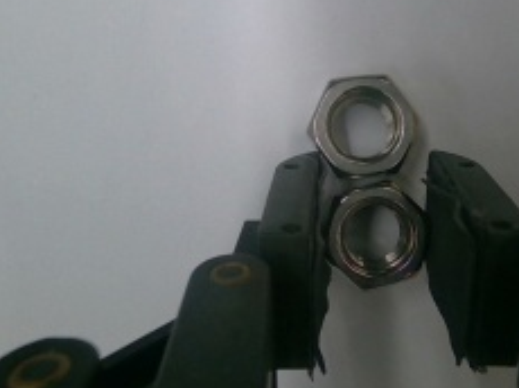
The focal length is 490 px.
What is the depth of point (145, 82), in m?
0.112
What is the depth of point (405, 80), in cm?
11.2
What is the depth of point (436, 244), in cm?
8.7
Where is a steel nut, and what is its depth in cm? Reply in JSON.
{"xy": [373, 91], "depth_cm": 8.8}
